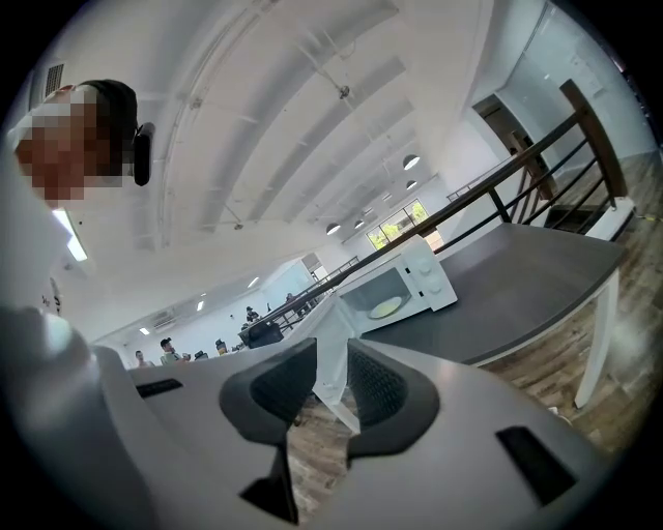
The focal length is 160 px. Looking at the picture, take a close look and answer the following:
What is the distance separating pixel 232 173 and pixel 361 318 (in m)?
3.544

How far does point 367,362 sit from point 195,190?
3747 millimetres

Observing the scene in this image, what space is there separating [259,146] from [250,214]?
2296mm

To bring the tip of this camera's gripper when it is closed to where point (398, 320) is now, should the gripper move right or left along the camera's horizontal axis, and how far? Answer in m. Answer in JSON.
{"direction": "right", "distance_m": 0.297}

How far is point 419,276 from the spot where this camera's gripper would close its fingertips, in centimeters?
50.6

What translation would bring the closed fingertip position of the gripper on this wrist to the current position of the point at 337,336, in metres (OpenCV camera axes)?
(0.036, 0.223, 0.459)

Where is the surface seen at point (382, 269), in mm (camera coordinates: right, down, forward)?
(204, 19, 583)

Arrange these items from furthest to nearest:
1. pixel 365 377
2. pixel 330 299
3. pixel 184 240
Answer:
1. pixel 184 240
2. pixel 330 299
3. pixel 365 377

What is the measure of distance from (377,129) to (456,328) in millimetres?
4916

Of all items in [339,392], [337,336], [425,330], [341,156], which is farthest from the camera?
[341,156]

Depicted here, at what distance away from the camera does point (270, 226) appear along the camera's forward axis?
16.620 ft

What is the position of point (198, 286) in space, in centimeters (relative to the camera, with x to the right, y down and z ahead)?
(-309.1, 50.7, 304.8)

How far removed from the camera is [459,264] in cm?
69.4

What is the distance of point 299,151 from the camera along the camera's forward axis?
3297 millimetres

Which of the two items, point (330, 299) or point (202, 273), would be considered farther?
point (202, 273)

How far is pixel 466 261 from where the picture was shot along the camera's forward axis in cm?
66.2

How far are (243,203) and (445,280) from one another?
14.650ft

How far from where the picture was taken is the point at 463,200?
82.3 cm

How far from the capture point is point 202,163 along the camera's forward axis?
1957mm

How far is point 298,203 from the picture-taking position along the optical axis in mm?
5070

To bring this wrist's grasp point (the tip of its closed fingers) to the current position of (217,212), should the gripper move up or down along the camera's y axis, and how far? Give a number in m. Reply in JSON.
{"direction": "up", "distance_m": 1.333}

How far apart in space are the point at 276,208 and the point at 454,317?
517.1 cm

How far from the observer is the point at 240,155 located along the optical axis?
93.71 inches

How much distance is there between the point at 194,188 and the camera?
7.390 feet

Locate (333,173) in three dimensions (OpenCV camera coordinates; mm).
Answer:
(111, -2865, 4496)

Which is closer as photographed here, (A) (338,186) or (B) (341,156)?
(B) (341,156)

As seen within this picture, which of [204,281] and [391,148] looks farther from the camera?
[391,148]
